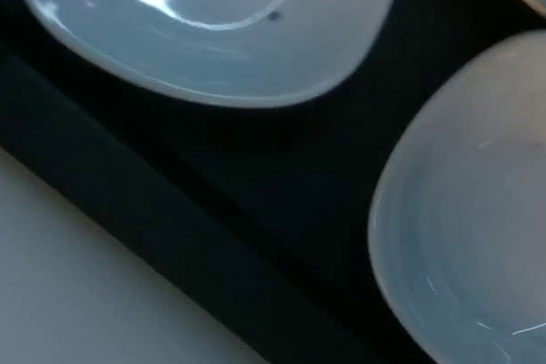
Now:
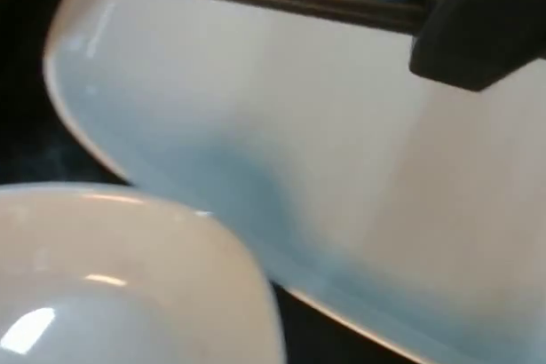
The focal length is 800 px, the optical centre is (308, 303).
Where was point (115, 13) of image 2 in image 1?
out of view
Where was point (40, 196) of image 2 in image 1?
out of view
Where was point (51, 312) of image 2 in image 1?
out of view
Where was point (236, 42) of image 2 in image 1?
out of view
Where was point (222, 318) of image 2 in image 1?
out of view
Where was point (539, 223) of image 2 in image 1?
out of view
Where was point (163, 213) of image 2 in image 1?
out of view
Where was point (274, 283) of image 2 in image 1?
out of view
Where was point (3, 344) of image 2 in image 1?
out of view
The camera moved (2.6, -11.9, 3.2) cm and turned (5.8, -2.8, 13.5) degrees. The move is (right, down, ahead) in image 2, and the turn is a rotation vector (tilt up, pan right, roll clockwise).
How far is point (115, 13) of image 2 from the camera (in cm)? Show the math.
In image 1: out of view, so can't triangulate
Depth ~ 26.3 cm
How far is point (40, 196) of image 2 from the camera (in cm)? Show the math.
In image 1: out of view, so can't triangulate
Depth ~ 24.2 cm
